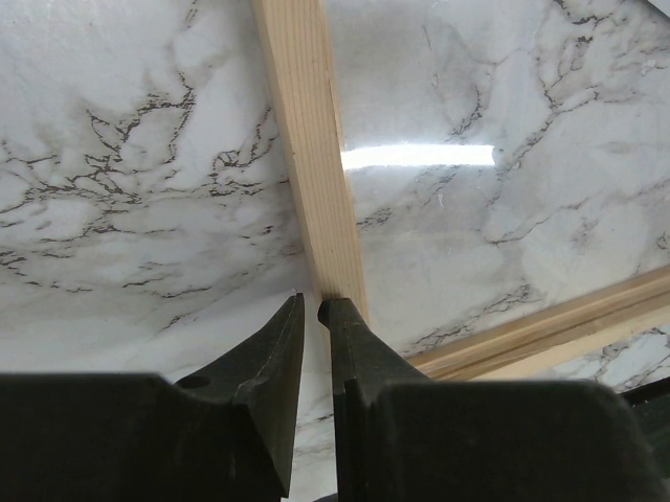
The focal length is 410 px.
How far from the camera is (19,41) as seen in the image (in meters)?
0.11

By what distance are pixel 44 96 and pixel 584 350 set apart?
0.871 ft

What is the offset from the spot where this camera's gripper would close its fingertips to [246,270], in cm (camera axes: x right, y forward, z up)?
(-2.8, 0.7, 1.3)

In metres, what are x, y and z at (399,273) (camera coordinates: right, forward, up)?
(0.027, 0.178, -0.008)

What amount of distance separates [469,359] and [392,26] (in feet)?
0.52

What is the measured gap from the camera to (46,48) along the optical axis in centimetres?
10.9

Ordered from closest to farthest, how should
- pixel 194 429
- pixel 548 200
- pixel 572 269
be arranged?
1. pixel 194 429
2. pixel 548 200
3. pixel 572 269

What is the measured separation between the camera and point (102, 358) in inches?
6.08

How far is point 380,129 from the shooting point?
0.15 metres

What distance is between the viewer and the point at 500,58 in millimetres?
147

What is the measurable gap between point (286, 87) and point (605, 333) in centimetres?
21.2

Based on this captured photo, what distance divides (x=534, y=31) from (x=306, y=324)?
14.2 centimetres

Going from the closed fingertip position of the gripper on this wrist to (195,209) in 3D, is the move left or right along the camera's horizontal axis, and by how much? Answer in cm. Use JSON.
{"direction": "left", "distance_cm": 4.2}

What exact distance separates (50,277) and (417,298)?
0.14 m

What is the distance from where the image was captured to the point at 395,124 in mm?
147

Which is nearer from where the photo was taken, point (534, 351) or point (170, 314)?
point (170, 314)

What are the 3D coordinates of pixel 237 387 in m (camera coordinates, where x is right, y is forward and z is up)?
(-0.017, 0.070, -0.023)

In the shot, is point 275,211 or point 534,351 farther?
point 534,351

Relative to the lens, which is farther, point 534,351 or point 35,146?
point 534,351

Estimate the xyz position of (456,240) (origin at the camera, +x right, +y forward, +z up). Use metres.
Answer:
(0.052, 0.179, 0.007)

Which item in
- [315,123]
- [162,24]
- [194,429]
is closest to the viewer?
[194,429]

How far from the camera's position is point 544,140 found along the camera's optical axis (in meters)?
0.17

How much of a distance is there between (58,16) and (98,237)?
6.4 centimetres

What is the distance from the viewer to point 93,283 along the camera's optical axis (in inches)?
5.55

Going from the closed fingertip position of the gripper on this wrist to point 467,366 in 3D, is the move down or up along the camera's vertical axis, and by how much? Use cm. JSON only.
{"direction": "down", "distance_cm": 3.8}

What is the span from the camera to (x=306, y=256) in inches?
6.31

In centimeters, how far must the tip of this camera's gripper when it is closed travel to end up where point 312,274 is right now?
1.7
